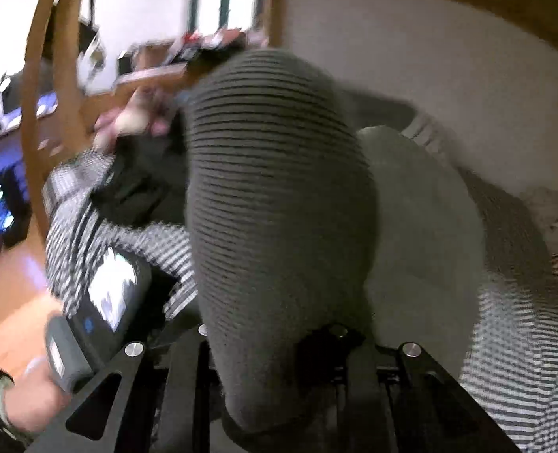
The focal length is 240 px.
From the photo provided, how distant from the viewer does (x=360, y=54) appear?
98.3 cm

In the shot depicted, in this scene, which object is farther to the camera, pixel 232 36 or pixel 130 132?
pixel 232 36

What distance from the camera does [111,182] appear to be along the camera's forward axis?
473mm

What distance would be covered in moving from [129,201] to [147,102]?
517mm

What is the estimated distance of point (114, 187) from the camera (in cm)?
46.3

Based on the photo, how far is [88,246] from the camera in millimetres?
357

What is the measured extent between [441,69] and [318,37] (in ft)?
2.286

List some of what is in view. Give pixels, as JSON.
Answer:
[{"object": "lit screen", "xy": [112, 292]}]

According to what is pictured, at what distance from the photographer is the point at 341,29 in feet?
3.153

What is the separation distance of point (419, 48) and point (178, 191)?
3.984 feet

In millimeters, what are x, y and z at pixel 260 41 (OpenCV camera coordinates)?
(-111, -1174, 1214)

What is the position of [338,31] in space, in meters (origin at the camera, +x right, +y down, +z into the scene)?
(0.332, -1.056, 0.981)

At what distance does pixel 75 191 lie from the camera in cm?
47.2

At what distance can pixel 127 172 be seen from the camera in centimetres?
50.6

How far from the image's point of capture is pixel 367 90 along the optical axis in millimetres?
1061

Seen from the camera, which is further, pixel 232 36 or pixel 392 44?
pixel 232 36

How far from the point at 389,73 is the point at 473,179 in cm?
64.4

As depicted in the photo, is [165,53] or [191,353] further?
[165,53]
